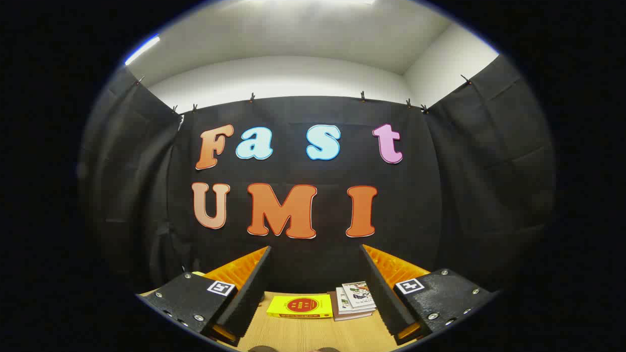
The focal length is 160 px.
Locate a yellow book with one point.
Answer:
(300, 305)

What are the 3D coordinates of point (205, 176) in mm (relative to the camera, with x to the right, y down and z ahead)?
(-645, -3, 839)

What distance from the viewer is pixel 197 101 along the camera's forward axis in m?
1.367

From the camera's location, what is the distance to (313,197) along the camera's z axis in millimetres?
789

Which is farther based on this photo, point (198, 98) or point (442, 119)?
point (198, 98)

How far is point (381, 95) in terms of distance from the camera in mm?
1580

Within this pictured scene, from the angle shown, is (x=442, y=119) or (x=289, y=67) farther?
(x=289, y=67)

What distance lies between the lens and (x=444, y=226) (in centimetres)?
72.2

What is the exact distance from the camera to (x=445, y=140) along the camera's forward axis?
812 millimetres

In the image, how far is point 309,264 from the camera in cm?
70.2

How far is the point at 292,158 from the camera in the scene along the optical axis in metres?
0.844

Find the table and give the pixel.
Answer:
(310, 335)

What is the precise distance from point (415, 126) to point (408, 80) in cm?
165.0

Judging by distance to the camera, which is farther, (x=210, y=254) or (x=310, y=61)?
(x=310, y=61)

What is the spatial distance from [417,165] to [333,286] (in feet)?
2.978

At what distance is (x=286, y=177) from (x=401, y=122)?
32.44 inches

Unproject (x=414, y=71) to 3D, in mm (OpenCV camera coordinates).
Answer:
(1458, -1758, 1557)

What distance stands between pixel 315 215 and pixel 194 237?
0.770m

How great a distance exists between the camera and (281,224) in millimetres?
758
